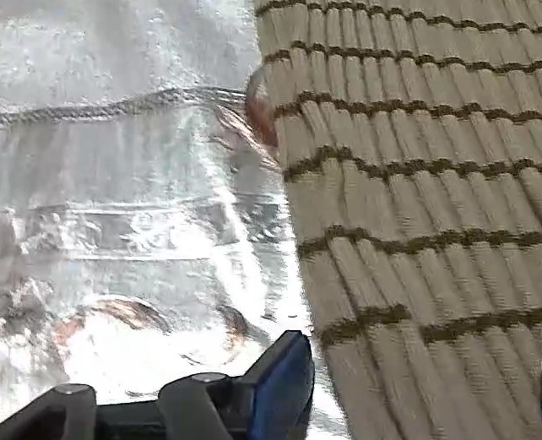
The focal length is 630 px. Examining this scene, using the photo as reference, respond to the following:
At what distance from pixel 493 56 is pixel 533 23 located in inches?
1.42

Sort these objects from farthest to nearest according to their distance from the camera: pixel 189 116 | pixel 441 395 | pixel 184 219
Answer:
pixel 189 116
pixel 184 219
pixel 441 395

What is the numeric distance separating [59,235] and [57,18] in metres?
0.11

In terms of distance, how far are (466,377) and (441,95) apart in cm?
10.5

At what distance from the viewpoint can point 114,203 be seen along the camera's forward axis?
197mm

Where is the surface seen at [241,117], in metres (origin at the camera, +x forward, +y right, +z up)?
(0.216, -0.011, 0.035)

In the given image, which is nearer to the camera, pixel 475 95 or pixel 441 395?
pixel 441 395

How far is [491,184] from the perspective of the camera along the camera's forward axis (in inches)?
7.54

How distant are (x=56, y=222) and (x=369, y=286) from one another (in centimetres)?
10.1

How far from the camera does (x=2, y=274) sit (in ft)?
0.60

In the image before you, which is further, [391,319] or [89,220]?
[89,220]

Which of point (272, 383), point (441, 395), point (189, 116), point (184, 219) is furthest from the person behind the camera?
point (189, 116)

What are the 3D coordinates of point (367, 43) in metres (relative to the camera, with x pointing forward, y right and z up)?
(0.226, 0.034, 0.065)

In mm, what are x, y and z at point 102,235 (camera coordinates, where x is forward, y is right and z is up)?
(191, -53, -5)

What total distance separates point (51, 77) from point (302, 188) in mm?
116

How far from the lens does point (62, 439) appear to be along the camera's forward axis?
3.30 inches

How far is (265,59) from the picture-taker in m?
0.23

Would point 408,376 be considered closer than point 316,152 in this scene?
Yes

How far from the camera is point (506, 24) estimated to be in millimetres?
242

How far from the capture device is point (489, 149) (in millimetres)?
198

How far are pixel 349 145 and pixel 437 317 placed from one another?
0.06 metres

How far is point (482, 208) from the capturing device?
0.607ft

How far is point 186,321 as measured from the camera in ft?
0.57
